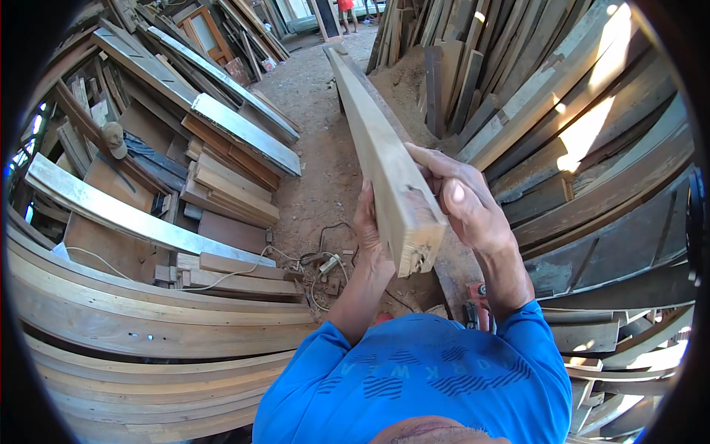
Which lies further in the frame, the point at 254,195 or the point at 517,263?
the point at 254,195

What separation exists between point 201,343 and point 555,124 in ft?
5.57

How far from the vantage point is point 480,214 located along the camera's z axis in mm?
174

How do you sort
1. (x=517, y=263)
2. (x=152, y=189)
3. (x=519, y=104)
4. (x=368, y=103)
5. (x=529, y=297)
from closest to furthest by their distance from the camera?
(x=517, y=263), (x=529, y=297), (x=368, y=103), (x=519, y=104), (x=152, y=189)

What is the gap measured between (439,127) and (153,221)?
2095 millimetres

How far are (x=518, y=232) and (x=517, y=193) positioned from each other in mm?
208

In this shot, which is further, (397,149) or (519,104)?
(519,104)

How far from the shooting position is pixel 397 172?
0.22 metres

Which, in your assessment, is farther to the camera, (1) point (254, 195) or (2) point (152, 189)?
(1) point (254, 195)

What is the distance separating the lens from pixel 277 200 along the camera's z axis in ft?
6.44

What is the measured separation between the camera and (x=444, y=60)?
120.7 centimetres

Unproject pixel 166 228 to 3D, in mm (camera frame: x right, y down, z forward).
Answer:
(-1094, 14, 988)

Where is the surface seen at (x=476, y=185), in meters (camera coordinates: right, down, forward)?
(0.120, -0.040, 0.201)

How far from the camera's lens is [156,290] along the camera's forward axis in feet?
2.27

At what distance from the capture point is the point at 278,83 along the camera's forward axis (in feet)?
10.22

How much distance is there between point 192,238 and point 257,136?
100.4 cm

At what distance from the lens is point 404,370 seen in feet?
0.85

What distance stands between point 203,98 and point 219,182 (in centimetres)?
68.7

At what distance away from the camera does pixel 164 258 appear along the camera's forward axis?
1027 mm

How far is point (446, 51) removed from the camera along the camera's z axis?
3.765ft

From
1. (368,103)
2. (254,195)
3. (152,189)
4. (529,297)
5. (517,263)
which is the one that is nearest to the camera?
(517,263)

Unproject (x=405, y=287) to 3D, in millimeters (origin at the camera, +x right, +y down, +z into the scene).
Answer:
(333, 407, 1446)

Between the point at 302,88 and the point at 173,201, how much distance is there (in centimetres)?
248.2
